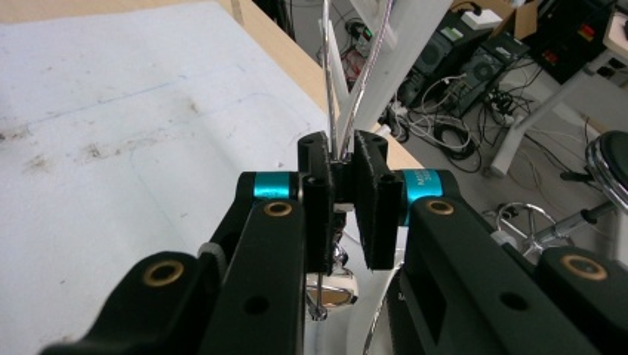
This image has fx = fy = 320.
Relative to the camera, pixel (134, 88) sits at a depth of 1 foot.
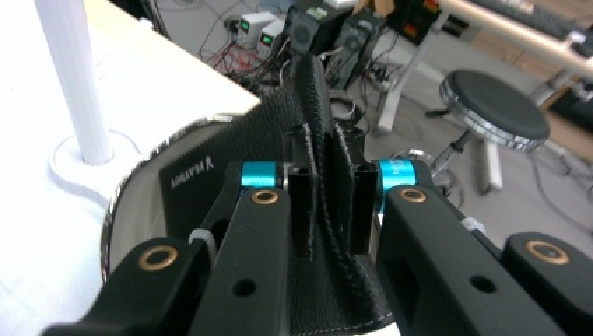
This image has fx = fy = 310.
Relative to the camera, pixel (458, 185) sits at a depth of 4 feet.
